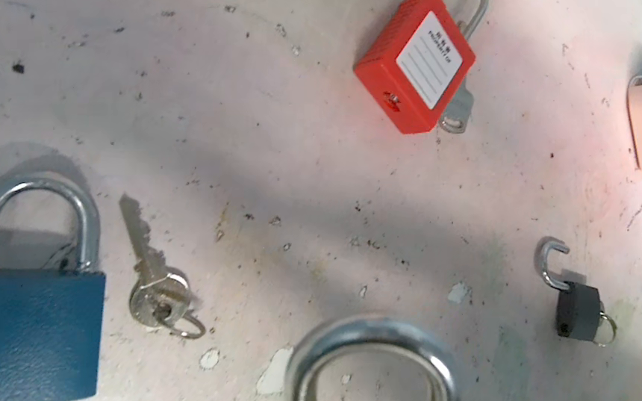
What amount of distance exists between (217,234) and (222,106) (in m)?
0.044

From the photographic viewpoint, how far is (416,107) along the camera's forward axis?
0.212 metres

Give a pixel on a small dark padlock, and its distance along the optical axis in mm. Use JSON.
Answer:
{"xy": [577, 306], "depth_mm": 294}

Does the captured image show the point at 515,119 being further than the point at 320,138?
Yes

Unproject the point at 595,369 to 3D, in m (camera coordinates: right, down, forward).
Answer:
(0.188, 0.108, 0.328)

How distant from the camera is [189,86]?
0.600 feet

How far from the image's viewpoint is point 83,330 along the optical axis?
0.521 feet

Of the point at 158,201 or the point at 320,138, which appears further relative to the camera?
the point at 320,138

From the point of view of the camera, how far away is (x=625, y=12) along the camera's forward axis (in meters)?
0.333

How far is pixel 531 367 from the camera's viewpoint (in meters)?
0.291

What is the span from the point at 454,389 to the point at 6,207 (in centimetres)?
14.0

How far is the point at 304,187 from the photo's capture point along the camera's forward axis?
0.683ft

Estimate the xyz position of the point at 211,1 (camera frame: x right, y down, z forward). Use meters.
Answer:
(-0.039, -0.067, 0.185)

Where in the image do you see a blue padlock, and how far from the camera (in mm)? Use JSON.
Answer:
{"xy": [22, 333], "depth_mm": 150}

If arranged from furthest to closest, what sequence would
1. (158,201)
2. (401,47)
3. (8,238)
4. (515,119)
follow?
(515,119)
(401,47)
(158,201)
(8,238)

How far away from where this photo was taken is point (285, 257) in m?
0.205

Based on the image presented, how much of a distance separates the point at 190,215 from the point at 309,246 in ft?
0.165

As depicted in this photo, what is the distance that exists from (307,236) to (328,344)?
0.420ft

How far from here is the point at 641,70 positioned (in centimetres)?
34.8

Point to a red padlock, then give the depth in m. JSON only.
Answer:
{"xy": [419, 62], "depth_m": 0.211}

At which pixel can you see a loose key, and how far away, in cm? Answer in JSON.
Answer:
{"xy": [151, 270], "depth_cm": 17.9}
